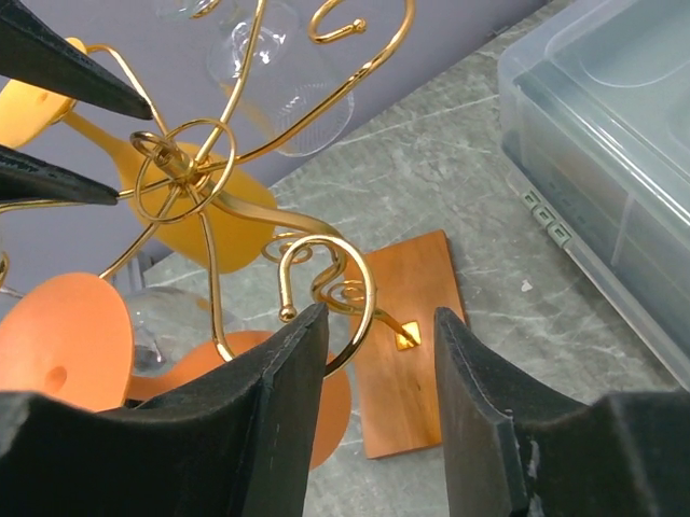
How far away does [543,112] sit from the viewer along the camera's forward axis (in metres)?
0.298

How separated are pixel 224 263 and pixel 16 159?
198 millimetres

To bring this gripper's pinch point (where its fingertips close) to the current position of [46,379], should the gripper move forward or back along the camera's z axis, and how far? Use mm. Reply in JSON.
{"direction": "forward", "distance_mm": 28}

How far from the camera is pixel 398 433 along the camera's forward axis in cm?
43.1

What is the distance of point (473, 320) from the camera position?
461 millimetres

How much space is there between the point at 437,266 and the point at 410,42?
12.46 inches

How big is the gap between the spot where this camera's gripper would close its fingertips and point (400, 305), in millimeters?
340

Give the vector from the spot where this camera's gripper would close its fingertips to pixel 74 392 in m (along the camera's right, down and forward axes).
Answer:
(-0.102, 0.027, 0.019)

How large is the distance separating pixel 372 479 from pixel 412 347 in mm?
130

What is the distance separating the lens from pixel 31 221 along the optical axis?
634mm

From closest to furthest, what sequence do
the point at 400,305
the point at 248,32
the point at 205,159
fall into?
the point at 205,159
the point at 248,32
the point at 400,305

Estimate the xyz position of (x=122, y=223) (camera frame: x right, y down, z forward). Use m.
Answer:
(-0.306, -0.049, 0.685)

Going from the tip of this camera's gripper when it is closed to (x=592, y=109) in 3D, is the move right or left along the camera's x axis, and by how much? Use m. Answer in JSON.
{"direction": "right", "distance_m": 0.138}

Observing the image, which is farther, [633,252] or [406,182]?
[406,182]

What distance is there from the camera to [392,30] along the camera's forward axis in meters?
0.584

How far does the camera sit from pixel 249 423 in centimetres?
7.4

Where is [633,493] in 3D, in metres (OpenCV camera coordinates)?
(0.018, 0.015, 0.028)

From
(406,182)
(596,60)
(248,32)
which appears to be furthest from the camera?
(406,182)

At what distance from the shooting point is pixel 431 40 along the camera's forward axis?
2.010 ft

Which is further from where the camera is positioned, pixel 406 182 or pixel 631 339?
pixel 406 182

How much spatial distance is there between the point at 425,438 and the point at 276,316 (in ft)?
0.784

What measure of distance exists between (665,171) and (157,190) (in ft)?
0.851

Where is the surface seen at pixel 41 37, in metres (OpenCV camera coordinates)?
(-0.109, -0.080, 0.180)

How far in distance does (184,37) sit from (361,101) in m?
0.231

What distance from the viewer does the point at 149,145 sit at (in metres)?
0.214

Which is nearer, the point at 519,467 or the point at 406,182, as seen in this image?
the point at 519,467

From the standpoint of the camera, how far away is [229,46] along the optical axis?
259mm
